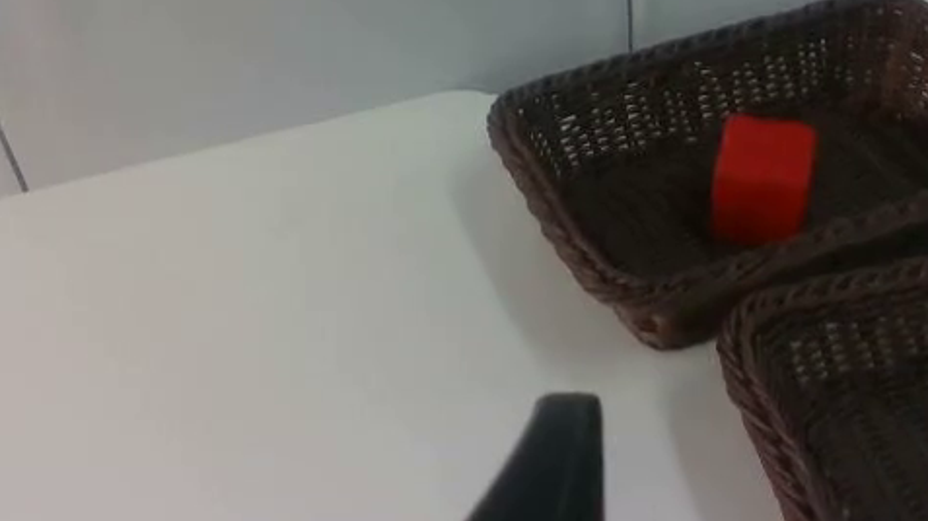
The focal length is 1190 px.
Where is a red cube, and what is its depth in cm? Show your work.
Pixel: (761, 177)
Opposite edges: (715, 176), (808, 187)
Apparent size = √((808 − 715)² + (187 − 176)²) = 94 px
True size ≈ 4.7 cm
Distance = focal length × true size / apparent size = 1190 × 4.7 / 94 = 59.5 cm
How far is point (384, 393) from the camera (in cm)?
58.7
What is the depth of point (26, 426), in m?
0.576
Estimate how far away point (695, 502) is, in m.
0.536
